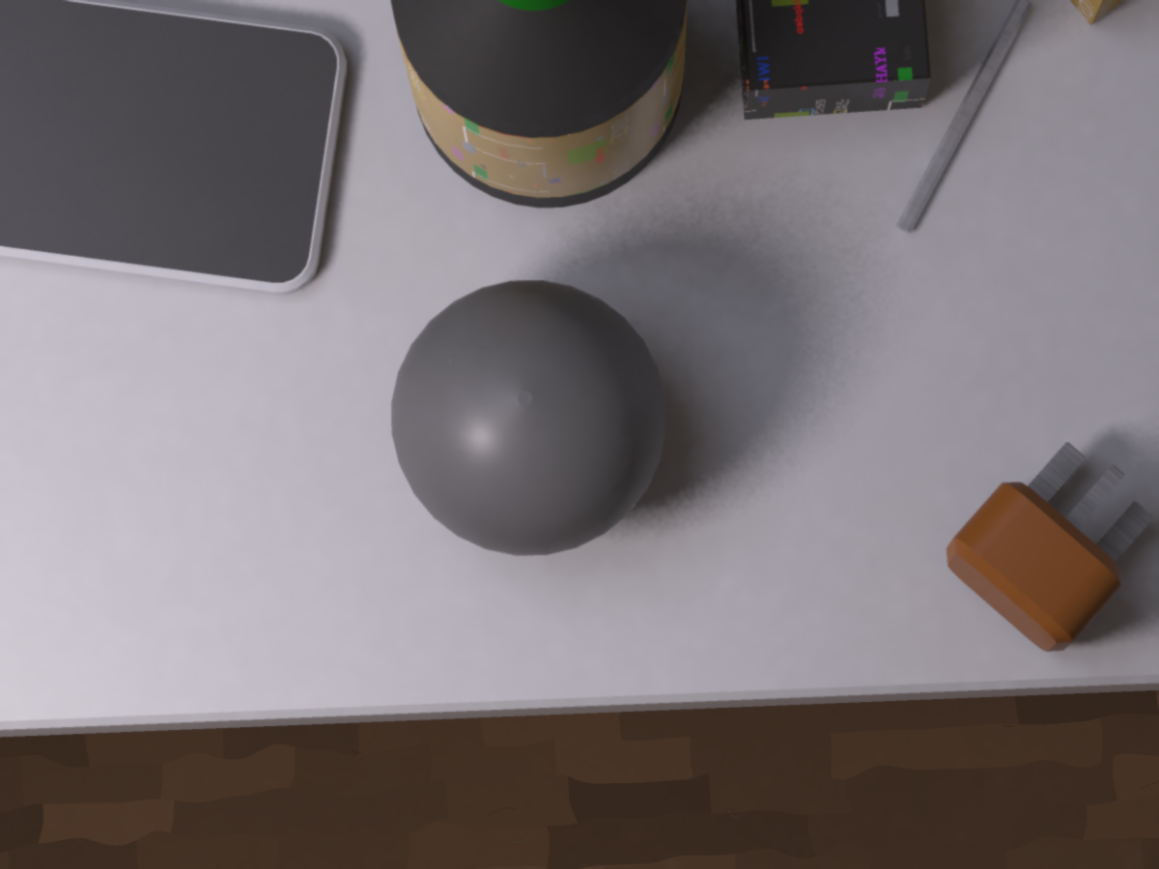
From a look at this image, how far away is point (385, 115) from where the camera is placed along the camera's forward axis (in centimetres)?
110.1

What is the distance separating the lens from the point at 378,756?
1946 mm

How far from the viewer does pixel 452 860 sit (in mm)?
1939

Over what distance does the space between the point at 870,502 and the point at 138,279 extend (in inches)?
7.54

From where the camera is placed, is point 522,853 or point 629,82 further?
point 522,853

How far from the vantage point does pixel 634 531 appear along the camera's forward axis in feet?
3.56

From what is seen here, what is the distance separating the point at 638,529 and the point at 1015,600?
100 millimetres

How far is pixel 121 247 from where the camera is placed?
1089mm

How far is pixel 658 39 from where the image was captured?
3.256ft

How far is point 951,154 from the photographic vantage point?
109.5cm

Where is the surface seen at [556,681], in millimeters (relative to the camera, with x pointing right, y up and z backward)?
(-6, -61, -1081)

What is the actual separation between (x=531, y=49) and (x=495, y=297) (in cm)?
8.3

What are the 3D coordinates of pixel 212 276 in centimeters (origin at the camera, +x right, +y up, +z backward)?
(-9.1, 3.9, -108.8)

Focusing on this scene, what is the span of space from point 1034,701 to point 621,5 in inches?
39.64

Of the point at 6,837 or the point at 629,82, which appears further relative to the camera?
the point at 6,837

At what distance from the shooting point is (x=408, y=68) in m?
1.03
